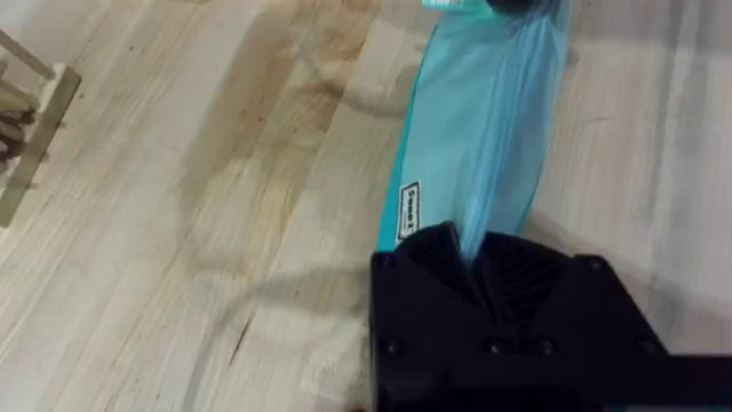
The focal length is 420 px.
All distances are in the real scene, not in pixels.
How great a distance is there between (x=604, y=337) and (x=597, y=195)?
200 mm

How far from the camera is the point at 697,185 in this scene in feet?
0.910

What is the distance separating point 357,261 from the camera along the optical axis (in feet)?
0.887

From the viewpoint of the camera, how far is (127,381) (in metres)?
0.253

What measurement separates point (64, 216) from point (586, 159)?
36.5cm

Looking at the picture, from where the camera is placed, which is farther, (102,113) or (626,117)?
(102,113)

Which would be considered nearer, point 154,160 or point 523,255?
point 523,255

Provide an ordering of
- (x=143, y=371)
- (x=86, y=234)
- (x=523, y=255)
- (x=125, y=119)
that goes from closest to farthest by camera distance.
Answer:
(x=523, y=255), (x=143, y=371), (x=86, y=234), (x=125, y=119)

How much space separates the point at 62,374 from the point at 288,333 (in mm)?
141

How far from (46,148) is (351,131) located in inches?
8.96

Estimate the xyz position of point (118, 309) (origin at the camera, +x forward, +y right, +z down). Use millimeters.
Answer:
(267, -157, 64)

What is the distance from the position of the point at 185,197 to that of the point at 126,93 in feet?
0.348

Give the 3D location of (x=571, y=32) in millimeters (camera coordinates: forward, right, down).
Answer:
(323, 162, -138)

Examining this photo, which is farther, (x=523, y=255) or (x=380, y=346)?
(x=523, y=255)

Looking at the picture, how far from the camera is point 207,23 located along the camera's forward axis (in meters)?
0.342

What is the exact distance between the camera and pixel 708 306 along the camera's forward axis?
0.827ft

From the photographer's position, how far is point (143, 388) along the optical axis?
0.251 m

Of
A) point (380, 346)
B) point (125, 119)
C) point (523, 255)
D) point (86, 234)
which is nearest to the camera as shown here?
point (380, 346)

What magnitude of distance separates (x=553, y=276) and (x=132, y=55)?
0.350 metres

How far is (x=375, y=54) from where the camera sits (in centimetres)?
32.4

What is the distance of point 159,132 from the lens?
12.21 inches

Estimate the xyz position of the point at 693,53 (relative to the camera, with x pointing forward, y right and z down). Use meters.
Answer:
(0.311, 0.248, -0.118)

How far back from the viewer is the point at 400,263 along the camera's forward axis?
143 millimetres
